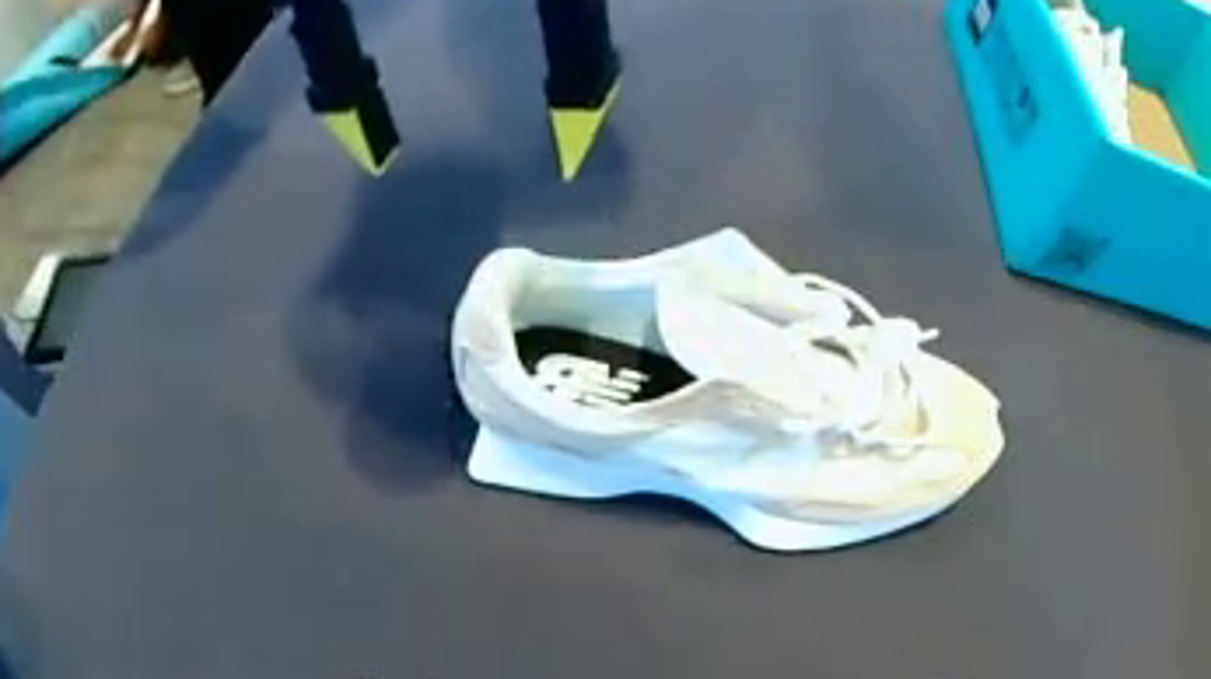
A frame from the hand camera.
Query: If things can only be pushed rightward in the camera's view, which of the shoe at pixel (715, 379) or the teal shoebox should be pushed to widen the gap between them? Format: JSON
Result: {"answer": "the teal shoebox"}
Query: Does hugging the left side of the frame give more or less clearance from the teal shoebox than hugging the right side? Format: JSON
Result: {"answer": "more"}
